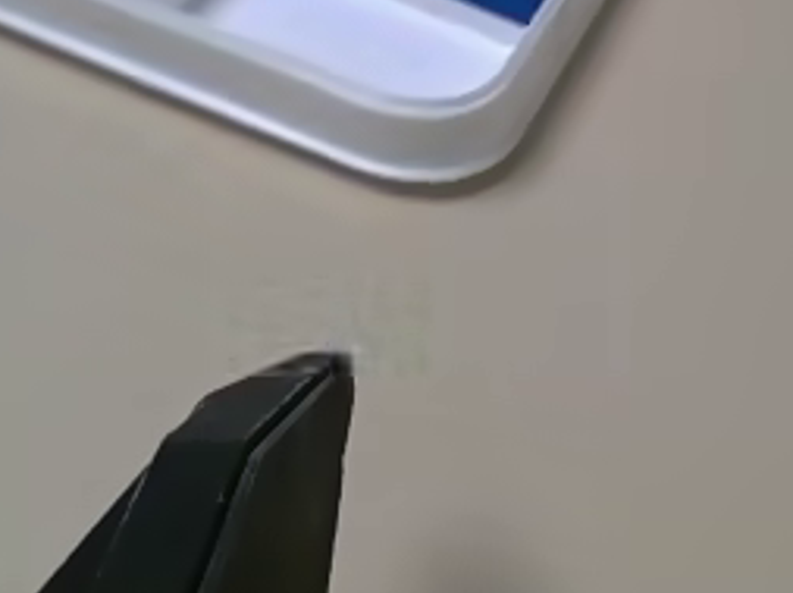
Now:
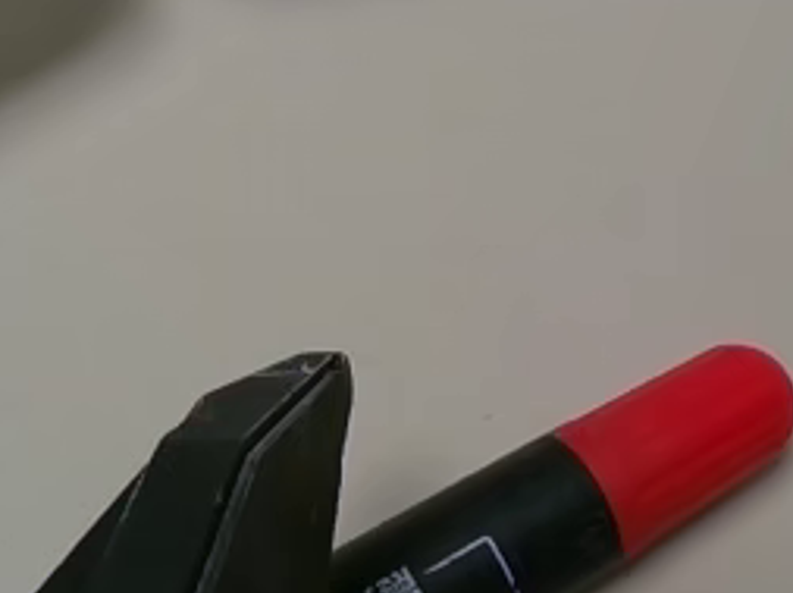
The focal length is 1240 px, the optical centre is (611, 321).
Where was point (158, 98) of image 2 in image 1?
hidden
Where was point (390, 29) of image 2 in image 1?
[438, 344]
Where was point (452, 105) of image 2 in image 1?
[499, 424]
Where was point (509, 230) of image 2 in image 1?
[554, 563]
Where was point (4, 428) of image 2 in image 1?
out of view
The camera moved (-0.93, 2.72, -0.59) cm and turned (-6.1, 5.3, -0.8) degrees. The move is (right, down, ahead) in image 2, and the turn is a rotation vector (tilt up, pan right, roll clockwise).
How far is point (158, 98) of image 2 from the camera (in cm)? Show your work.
Match in image 1: hidden, so can't triangulate
Depth: about 17.2 cm
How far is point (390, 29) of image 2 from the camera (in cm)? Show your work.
Match in image 1: (438, 344)
Lens distortion: small
Corrected for the turn = (438, 344) rotated by (6.1, -5.3, 0.8) degrees = (319, 208)
Parallax in y = 208 - 29 = 179 px
Pixels from centre = 208 - 321 = -113 px
Depth = (focal length * move down - pixels from centre * move ahead) / parallax = (1240 * 2.72 - (-113) * (-0.59)) / 179 = (3372.8 - 66.67) / 179 = 3306.13 / 179 = 18.5 cm
